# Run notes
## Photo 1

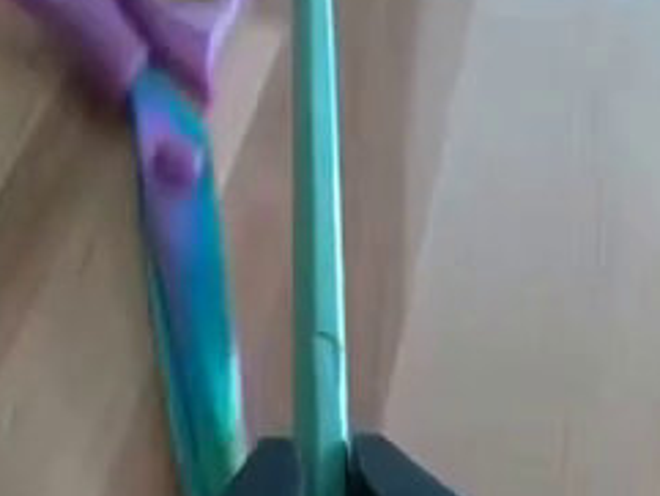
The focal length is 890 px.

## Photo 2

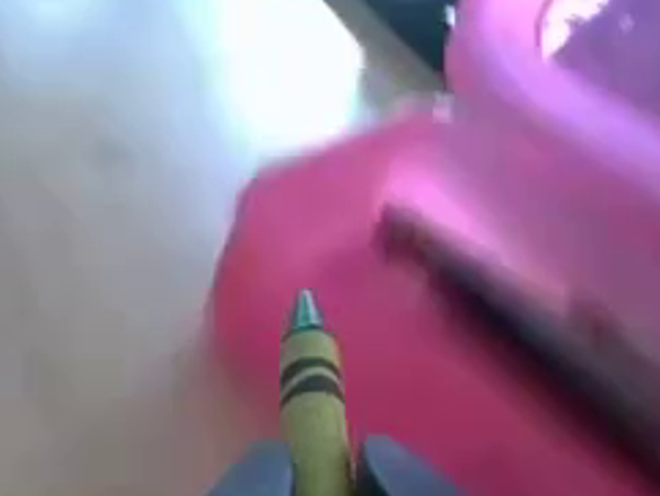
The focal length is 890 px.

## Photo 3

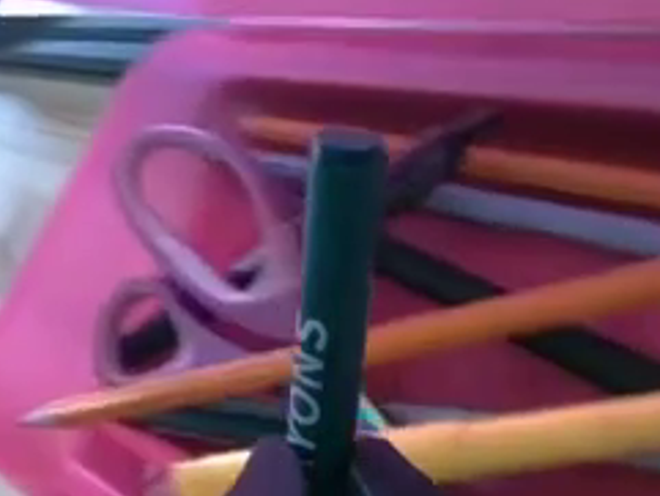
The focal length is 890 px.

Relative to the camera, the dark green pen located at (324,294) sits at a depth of 9.3 cm.
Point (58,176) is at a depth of 35.6 cm.
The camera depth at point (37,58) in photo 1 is 20.8 cm.
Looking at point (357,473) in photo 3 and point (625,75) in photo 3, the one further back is point (625,75) in photo 3.
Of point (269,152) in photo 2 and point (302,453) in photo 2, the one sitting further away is point (269,152) in photo 2.
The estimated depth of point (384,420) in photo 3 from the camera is 19.7 cm.
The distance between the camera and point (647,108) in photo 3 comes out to 19.4 cm.
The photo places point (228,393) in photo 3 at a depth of 21.5 cm.
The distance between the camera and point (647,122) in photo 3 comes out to 20.0 cm.
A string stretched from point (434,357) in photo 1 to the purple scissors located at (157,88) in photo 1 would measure 8.4 cm.
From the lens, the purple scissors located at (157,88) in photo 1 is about 19.8 cm away.
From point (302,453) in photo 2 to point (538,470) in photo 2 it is 15.6 cm.
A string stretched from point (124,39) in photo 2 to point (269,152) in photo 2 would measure 8.9 cm.
